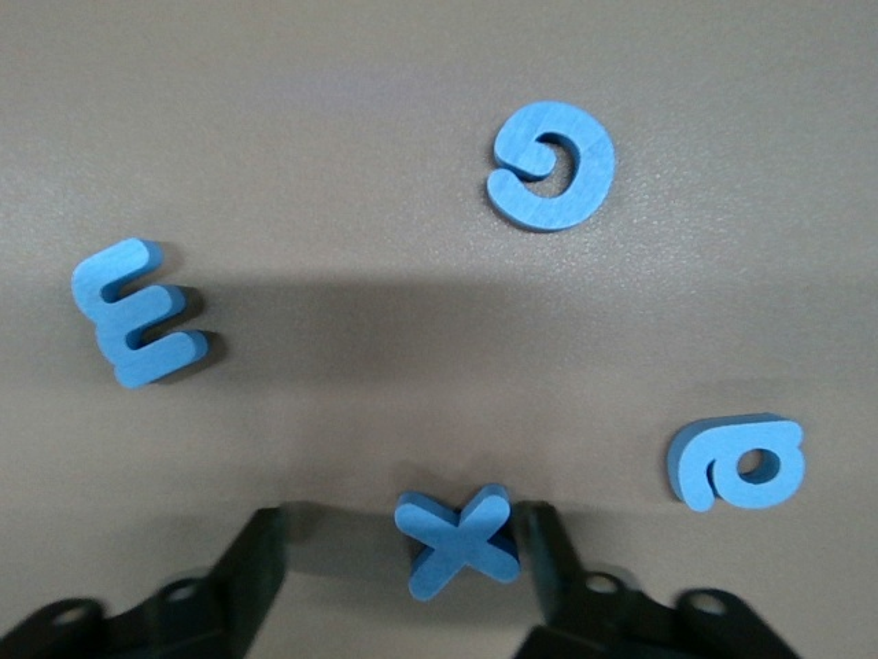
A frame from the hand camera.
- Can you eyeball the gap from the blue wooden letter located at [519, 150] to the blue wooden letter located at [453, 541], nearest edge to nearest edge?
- 0.068 m
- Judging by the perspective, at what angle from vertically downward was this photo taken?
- 7 deg
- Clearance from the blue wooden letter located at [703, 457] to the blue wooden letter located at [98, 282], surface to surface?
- 0.127 m
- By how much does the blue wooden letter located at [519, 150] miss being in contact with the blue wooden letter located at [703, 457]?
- 0.062 m
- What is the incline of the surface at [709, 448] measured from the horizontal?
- 1 deg
